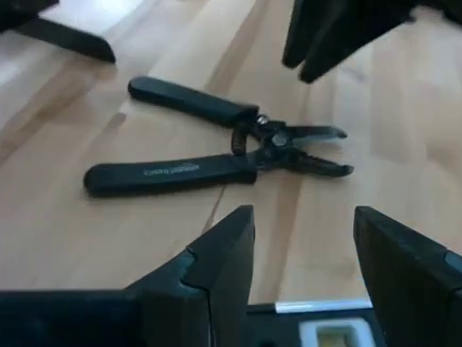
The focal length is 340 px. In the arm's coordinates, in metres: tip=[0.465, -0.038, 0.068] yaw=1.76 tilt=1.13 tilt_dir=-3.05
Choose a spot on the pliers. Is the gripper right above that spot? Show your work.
Pliers: pixel (214, 169)
Going straight down, the gripper lands at: (272, 295)
Offset right in the picture ≈ -0.034 m
Offset up in the picture ≈ 0.073 m
Picture right, in the arm's axes = (cos(yaw), sin(yaw)) = (cos(1.76), sin(1.76)) = (-0.188, 0.982)
Picture up, in the arm's axes = (-sin(yaw), cos(yaw)) = (-0.982, -0.188)
Move = offset right · picture right + offset up · picture up = -0.034 · (-0.188, 0.982) + 0.073 · (-0.982, -0.188) = (-0.065, -0.047) m
New position = tip + move = (0.465, -0.038) + (-0.065, -0.047) = (0.400, -0.085) m
Distance to move = √((-0.065)² + (-0.047)²) = 0.080 m
Lined up (within 0.02 m)? 0.080 ≥ 0.02, so no
